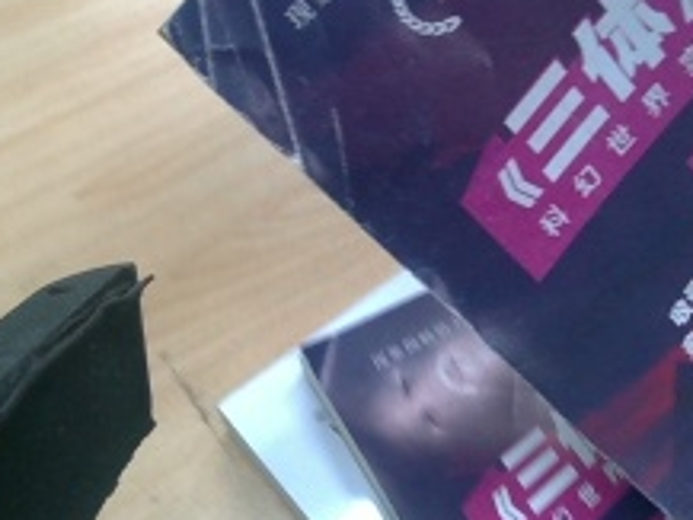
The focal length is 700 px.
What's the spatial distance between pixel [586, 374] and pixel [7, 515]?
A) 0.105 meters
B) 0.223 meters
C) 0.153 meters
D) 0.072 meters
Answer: A) 0.105 meters
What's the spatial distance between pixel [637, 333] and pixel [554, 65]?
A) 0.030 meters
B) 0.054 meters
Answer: B) 0.054 meters
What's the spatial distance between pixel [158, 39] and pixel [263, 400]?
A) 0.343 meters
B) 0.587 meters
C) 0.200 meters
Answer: C) 0.200 meters
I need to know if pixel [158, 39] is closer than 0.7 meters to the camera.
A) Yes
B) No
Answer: A) Yes
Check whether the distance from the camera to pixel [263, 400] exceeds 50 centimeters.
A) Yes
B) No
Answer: B) No
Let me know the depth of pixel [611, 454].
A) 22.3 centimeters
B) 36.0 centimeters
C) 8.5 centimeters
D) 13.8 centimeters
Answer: D) 13.8 centimeters
